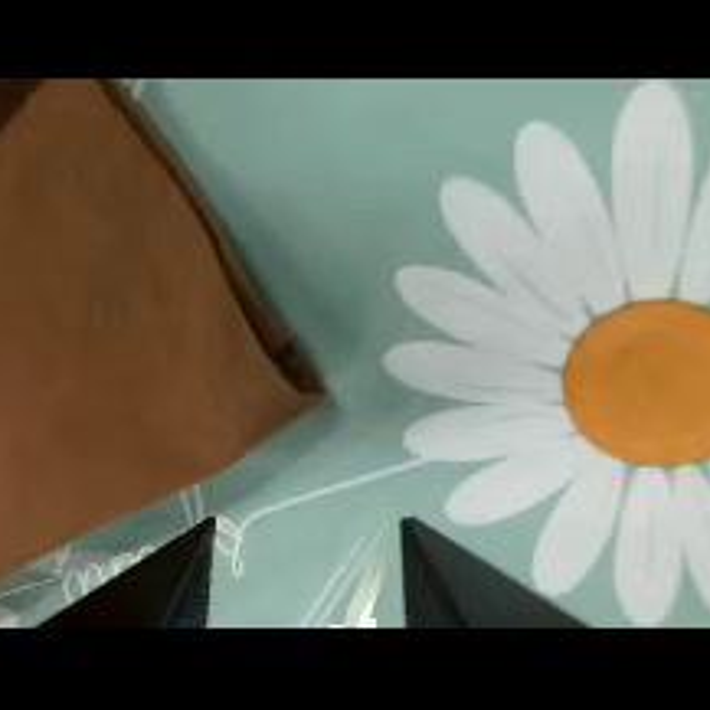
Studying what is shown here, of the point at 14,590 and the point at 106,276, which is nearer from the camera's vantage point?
the point at 106,276

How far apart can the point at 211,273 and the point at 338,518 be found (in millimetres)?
85

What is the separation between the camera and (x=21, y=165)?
0.740 ft

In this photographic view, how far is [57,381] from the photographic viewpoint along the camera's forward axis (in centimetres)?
25.5

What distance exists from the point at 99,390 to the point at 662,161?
0.180 meters

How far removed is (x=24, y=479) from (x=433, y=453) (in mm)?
167

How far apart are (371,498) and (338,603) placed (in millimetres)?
45

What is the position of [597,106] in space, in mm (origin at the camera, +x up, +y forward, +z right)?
(52, 165, 50)

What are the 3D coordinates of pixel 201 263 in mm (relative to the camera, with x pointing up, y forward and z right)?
(26, 215, -44)

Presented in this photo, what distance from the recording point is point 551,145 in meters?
0.171

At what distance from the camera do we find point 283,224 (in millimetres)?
203

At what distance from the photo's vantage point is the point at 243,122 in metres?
0.195

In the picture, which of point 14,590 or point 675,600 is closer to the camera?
point 675,600

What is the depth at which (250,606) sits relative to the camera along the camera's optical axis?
0.855 ft

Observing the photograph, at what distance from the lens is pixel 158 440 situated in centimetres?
24.7

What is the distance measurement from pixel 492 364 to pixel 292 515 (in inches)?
3.36

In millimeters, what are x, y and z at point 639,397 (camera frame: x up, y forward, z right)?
(-10, 184, 67)

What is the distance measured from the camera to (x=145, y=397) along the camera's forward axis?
24.2 cm

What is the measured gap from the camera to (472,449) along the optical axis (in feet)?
0.675

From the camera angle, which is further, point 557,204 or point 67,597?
point 67,597
